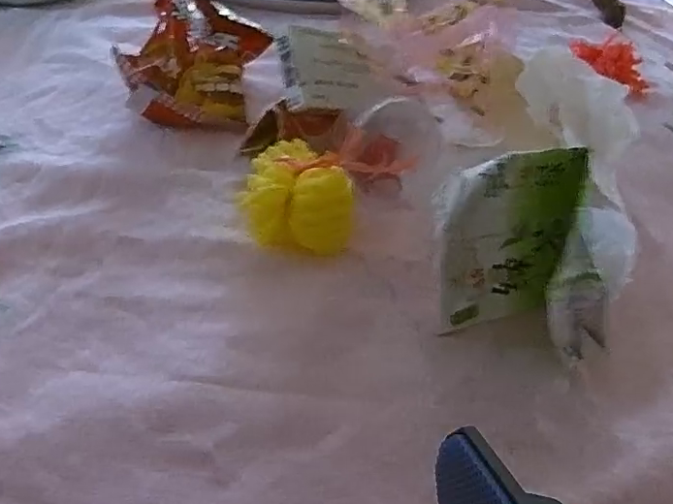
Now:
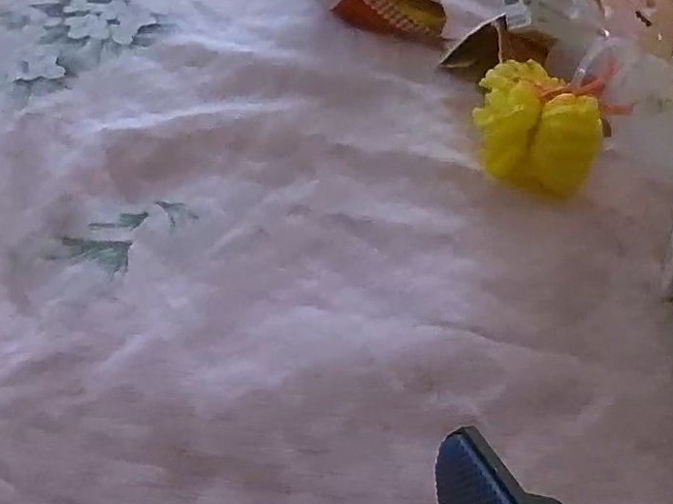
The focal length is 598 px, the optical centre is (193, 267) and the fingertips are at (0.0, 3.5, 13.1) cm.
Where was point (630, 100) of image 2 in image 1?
[417, 153]
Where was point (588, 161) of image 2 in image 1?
[344, 222]
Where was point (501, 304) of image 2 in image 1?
[244, 356]
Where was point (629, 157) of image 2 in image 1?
[416, 206]
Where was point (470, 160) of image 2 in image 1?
[242, 234]
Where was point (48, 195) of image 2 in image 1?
out of view
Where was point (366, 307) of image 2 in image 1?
[126, 369]
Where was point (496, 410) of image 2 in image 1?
[228, 443]
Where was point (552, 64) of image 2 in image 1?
[329, 135]
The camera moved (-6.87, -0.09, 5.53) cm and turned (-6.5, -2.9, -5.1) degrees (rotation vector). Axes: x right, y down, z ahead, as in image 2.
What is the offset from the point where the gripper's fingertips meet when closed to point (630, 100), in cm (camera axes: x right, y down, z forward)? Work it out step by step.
Match in image 1: (417, 153)
Lens distortion: too large to triangulate
Depth ≈ 21.5 cm
Right of the camera ≈ 20.4 cm
Down from the camera ≈ -7.8 cm
Offset = (right, down, depth) − fingertips = (20.4, -7.8, 21.5) − (0.0, 3.5, 13.1) = (20.4, -11.3, 8.4) cm
Would closing now pinch that exact spot? no
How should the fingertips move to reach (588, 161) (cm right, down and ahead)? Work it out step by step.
Match in image 1: (344, 222)
Lens distortion: too large to triangulate
Depth ≈ 18.6 cm
Right of the camera ≈ 14.8 cm
Down from the camera ≈ -4.0 cm
Offset = (right, down, depth) − fingertips = (14.8, -4.0, 18.6) − (0.0, 3.5, 13.1) = (14.8, -7.5, 5.5) cm
Would closing now pinch that exact spot? no
